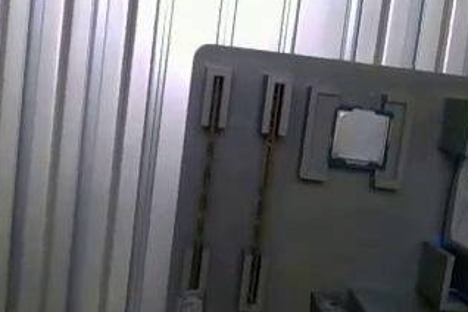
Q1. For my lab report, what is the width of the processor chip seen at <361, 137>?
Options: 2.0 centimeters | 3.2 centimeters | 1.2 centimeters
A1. 3.2 centimeters

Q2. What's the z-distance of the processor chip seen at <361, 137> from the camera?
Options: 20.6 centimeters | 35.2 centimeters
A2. 35.2 centimeters

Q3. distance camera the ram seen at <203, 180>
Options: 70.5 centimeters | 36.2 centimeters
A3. 36.2 centimeters

